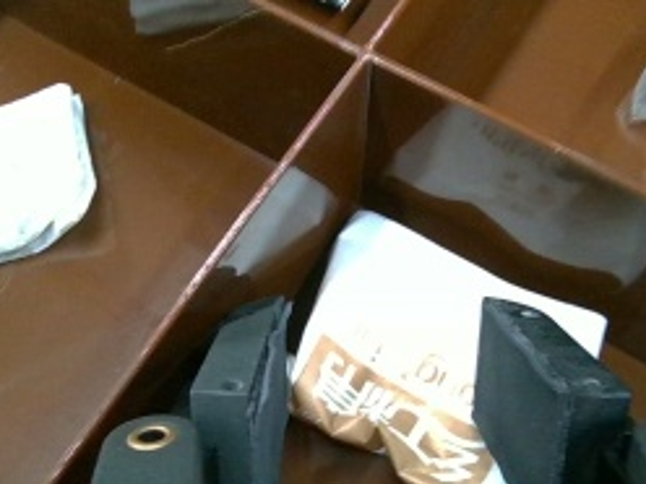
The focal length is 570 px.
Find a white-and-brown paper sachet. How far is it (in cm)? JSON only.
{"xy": [420, 391], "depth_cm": 10.9}
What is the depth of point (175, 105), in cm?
14.1
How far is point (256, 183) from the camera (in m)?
0.137
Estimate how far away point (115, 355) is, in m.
0.125
